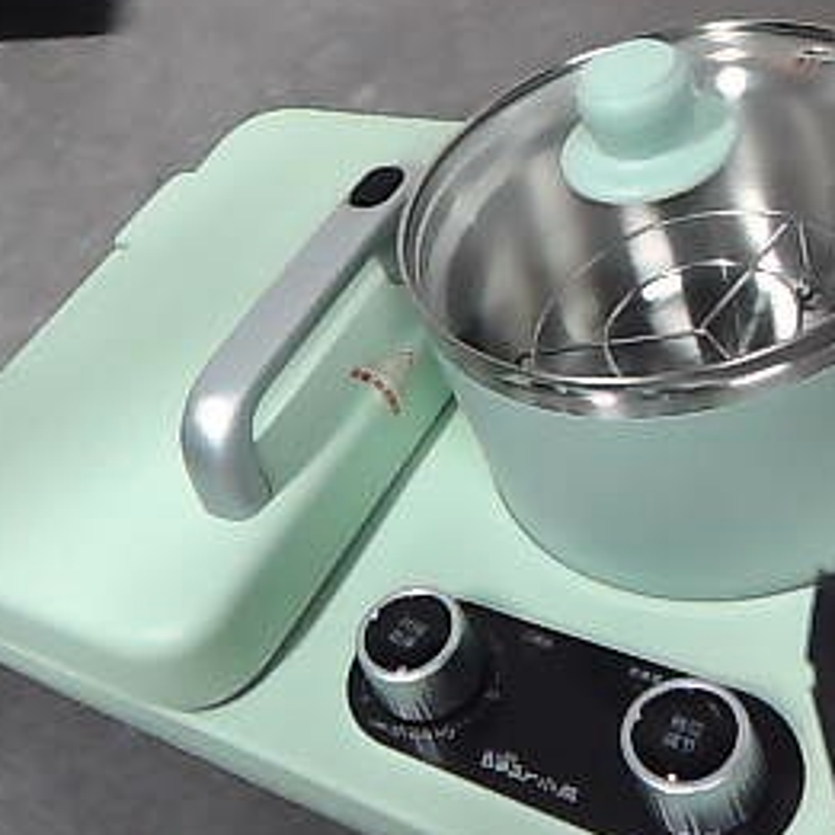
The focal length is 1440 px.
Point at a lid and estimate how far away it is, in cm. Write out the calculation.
Position in the image: (679, 222)
Edge pixels: (629, 44), (745, 393)
Apparent span = √((745 − 629)² + (393 − 44)²) = 368 px
Actual span ≈ 9.9 cm
Depth = focal length × actual span ÷ apparent span = 1440 × 9.9 ÷ 368 = 38.7 cm
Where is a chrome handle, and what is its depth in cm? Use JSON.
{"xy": [219, 449], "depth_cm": 43.8}
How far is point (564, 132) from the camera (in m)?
0.44
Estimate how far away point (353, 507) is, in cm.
46.3
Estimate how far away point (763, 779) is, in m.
0.36
